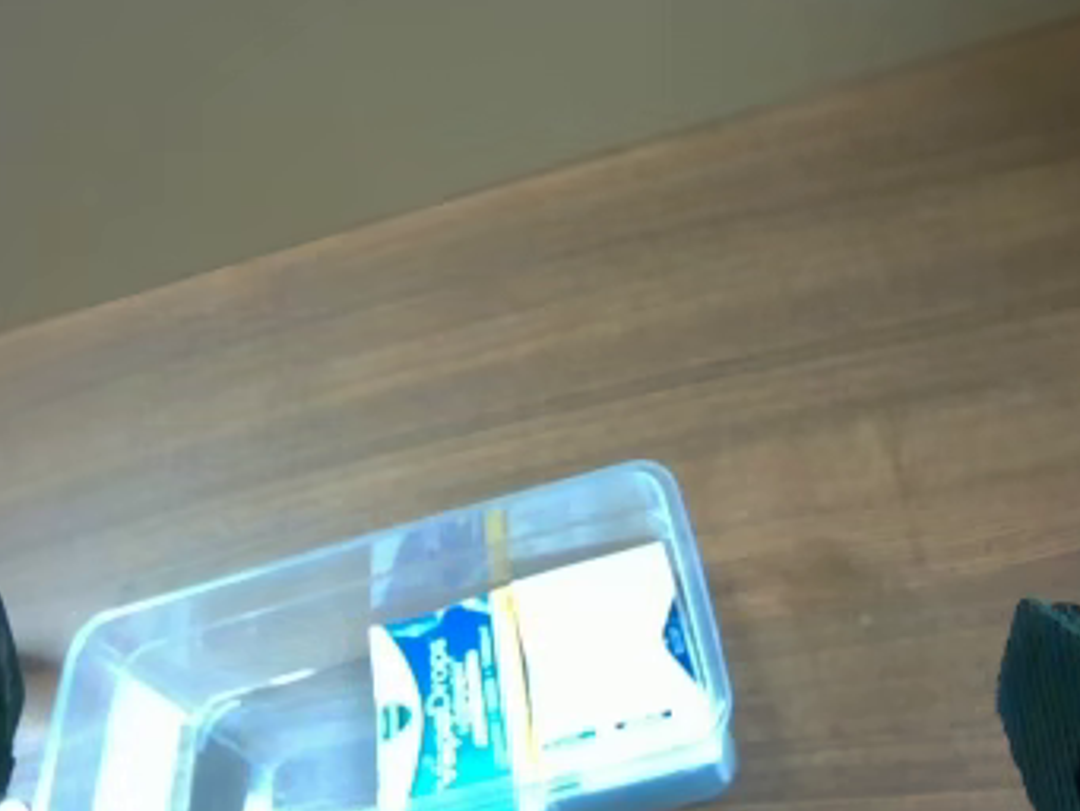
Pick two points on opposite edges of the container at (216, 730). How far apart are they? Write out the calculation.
Real span ≈ 31.6 cm
Opposite edges: (43, 781), (715, 620)
Span in pixels = √((715 − 43)² + (781 − 620)²) = 691 px
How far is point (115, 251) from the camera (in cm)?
83.9
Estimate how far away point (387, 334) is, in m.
0.74
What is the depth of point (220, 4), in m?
0.68
